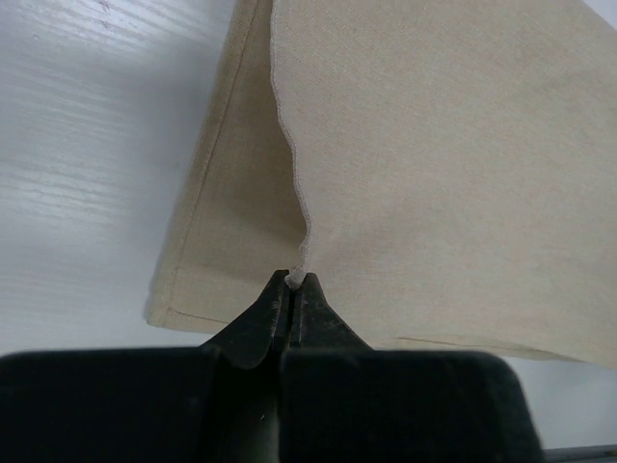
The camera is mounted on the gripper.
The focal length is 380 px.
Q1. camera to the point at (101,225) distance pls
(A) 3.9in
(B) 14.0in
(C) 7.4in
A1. C

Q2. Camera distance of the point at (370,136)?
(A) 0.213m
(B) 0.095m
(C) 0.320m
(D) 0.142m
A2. A

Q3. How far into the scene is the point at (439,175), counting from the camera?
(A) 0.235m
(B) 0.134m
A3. A

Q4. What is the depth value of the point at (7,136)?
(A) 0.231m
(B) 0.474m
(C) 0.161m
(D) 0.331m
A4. C

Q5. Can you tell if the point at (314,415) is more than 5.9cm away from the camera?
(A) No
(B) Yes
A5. A

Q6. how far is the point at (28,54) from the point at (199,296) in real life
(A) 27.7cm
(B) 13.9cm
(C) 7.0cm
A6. B

